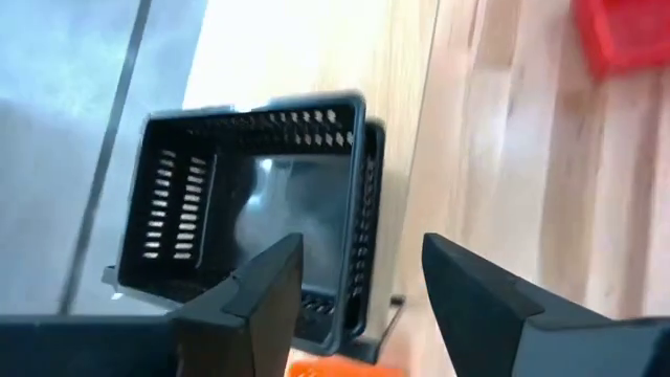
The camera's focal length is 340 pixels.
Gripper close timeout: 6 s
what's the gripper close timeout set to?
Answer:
The gripper close timeout is 6 s.
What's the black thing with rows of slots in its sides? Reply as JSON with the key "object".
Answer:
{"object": "plastic basket"}
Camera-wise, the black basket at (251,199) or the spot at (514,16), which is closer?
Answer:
black basket at (251,199)
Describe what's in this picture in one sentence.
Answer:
A wrist or gripper camera looks past two dark gripper fingers at nested black plastic baskets by the edge of a wooden surface, with blurry red and orange items nearby.
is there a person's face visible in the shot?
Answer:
No, none visible.
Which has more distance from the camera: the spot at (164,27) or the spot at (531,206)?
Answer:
spot at (164,27)
